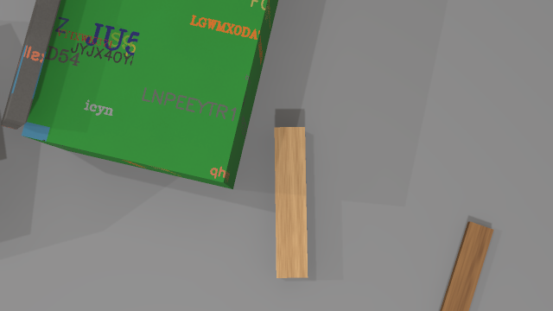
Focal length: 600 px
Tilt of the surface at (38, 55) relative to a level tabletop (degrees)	27°
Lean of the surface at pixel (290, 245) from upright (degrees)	90°
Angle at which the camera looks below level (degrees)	84°
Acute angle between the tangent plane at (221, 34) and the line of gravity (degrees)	90°
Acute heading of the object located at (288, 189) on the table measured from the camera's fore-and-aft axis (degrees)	1°
